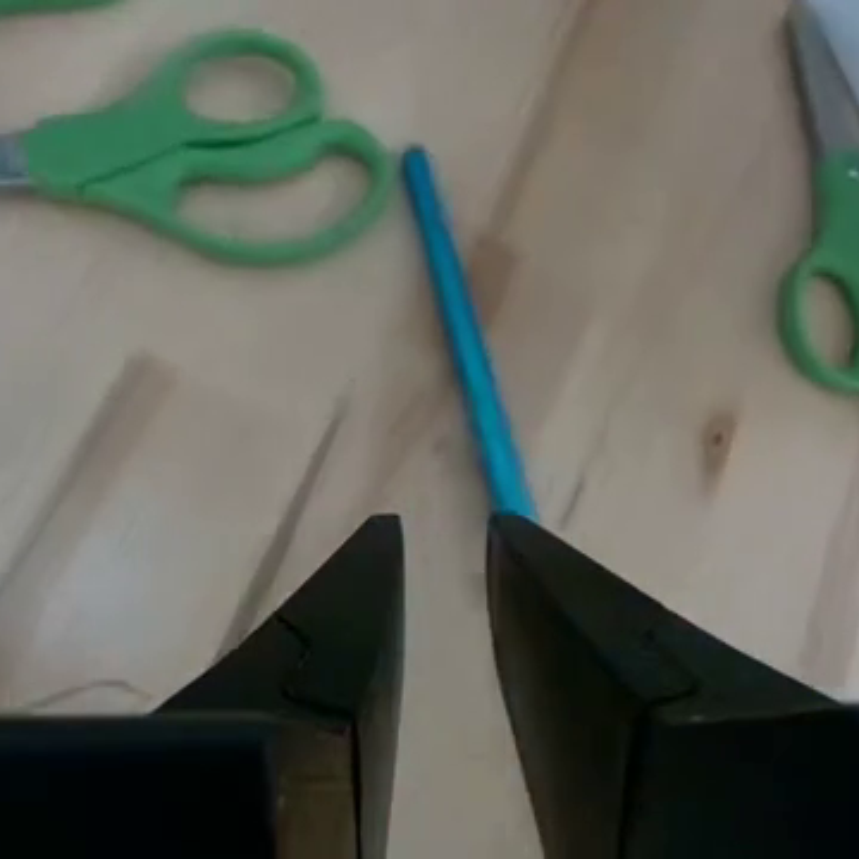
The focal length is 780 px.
Operator: So if I just push forward from here, do I pass within 2.8cm of the thin blue-handled brush at <456, 337>?
Robot: yes
Operator: how far ahead along the gripper direction is the thin blue-handled brush at <456, 337>
Reply in plain English.
Robot: The forward offset of the thin blue-handled brush at <456, 337> from the gripper's fingertips along the gripper's axis is 7.5cm.
